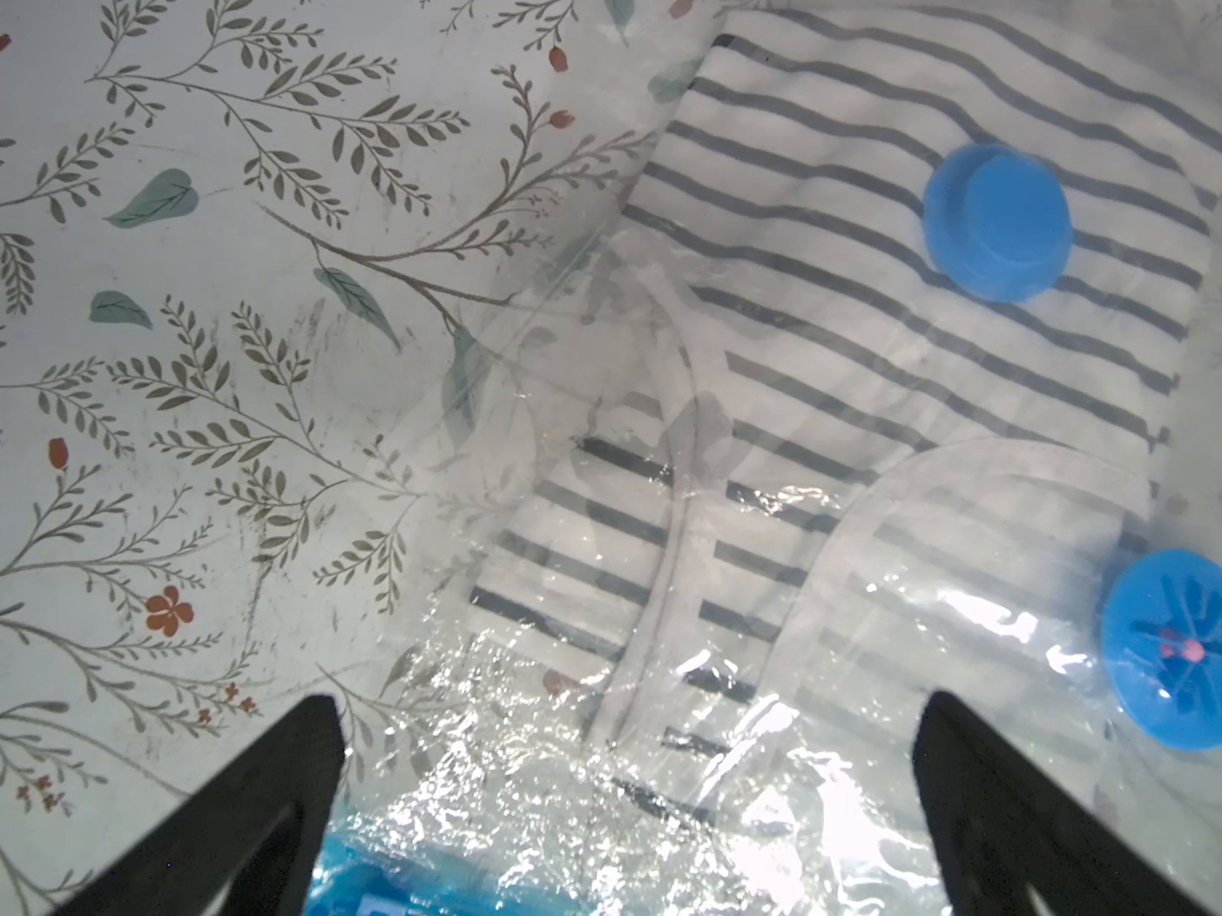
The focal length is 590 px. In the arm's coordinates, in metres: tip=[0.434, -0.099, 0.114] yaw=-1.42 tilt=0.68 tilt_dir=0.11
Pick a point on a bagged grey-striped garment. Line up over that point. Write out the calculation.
Bagged grey-striped garment: at (875, 306)
Going straight down, the gripper lands at: (616, 626)
Offset right in the image ≈ 0.092 m
Offset up in the image ≈ 0.100 m
Image right, in the arm's axes = (cos(yaw), sin(yaw)) = (cos(-1.42), sin(-1.42)) = (0.150, -0.989)
Image up, in the arm's axes = (-sin(yaw), cos(yaw)) = (0.989, 0.150)
Move = offset right × image right + offset up × image up = 0.092 × (0.150, -0.989) + 0.100 × (0.989, 0.150) = (0.113, -0.076) m
New position = tip + move = (0.434, -0.099) + (0.113, -0.076) = (0.547, -0.175) m
Length of the move = √(0.113² + (-0.076)²) = 0.136 m
Lined up to begin with (within 0.02 m)? 0.136 ≥ 0.02, so no
